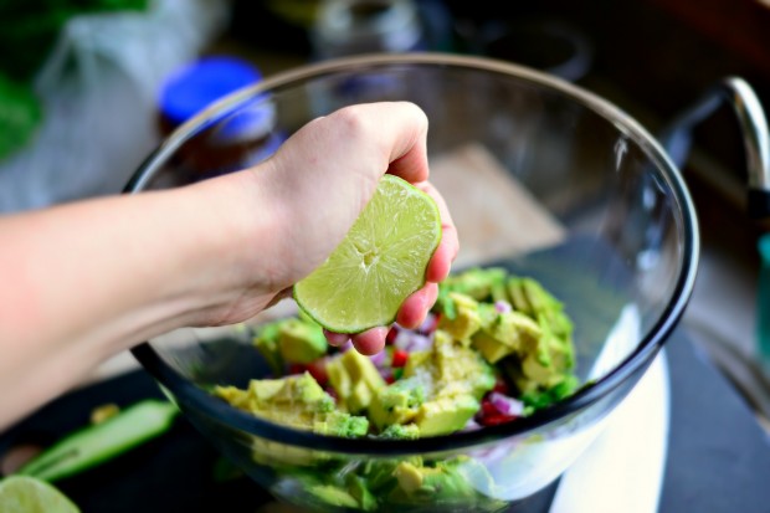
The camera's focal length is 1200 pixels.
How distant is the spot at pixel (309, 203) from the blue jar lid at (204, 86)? 44.3 cm
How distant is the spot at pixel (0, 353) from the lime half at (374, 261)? 13.9 cm
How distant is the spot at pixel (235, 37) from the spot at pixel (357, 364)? 64.8 cm
